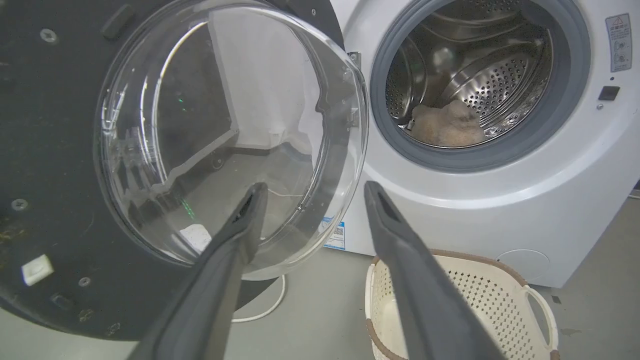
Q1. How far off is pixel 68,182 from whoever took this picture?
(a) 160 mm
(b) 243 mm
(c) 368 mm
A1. a

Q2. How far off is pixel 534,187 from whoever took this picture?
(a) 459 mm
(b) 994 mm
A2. a

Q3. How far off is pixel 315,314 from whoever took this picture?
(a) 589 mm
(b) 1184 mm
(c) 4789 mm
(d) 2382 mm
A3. a

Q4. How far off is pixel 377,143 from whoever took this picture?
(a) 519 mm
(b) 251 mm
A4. a

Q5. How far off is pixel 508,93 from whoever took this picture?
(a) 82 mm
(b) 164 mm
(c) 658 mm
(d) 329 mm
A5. c

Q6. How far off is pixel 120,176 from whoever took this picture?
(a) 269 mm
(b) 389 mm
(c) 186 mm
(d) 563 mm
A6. c

